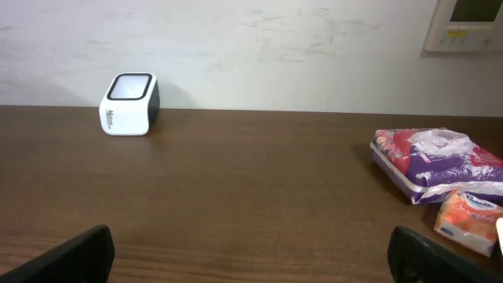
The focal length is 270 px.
**In 3D, how far are the fingertips from the small orange tissue pack in cm? Answer in JSON.**
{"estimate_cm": 33.4}

